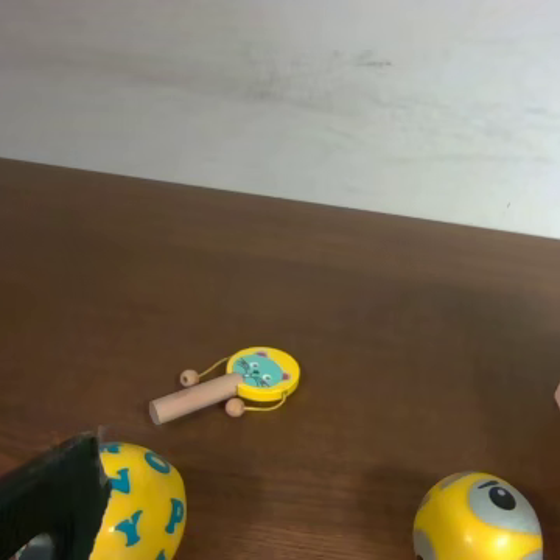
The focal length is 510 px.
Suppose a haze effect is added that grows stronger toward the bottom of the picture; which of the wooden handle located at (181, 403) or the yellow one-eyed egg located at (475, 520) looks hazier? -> The yellow one-eyed egg.
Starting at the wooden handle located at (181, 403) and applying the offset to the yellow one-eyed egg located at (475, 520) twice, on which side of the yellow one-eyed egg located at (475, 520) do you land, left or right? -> Right.
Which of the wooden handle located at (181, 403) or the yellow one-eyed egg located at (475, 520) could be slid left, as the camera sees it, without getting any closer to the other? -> The wooden handle.
